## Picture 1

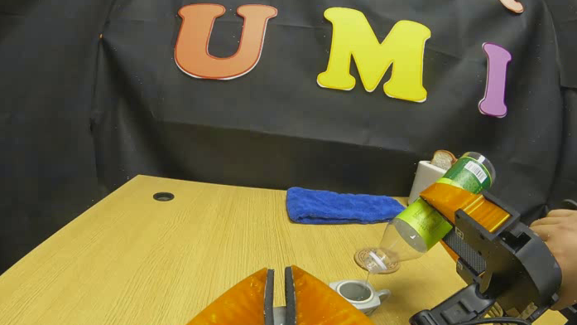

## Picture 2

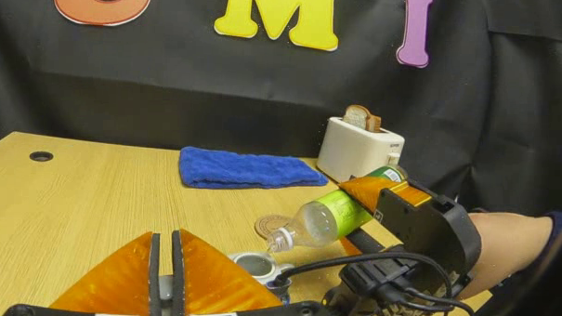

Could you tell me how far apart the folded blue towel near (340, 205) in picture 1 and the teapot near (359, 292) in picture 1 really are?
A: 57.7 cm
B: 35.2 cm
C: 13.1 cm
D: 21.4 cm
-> B
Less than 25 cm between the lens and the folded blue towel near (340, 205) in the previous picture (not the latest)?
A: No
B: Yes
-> A
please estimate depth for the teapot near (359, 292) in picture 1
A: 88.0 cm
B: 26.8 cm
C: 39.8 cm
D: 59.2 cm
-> B
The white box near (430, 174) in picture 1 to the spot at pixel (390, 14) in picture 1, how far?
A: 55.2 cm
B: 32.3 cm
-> A
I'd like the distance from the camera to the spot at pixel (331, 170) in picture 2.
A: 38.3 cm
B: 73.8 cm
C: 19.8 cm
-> B
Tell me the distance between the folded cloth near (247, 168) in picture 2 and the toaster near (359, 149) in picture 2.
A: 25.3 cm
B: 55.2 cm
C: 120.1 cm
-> A
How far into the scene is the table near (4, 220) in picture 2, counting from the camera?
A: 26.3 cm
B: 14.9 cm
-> A
